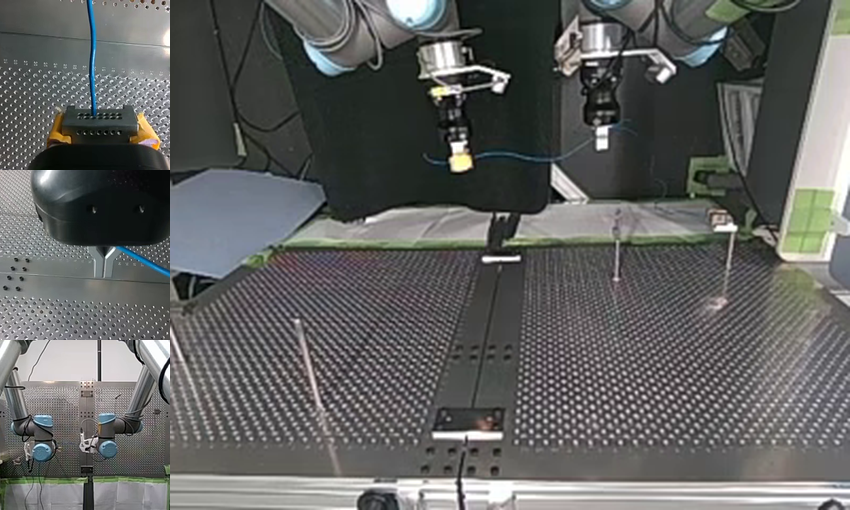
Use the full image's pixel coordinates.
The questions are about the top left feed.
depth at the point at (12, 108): 47.3 centimeters
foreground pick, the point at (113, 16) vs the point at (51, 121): the point at (113, 16)
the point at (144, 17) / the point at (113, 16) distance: 6.0 centimeters
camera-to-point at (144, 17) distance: 40.8 centimeters
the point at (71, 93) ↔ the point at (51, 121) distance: 7.9 centimeters
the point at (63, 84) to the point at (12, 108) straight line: 12.6 centimeters
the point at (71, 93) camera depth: 45.8 centimeters
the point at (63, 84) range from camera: 45.2 centimeters
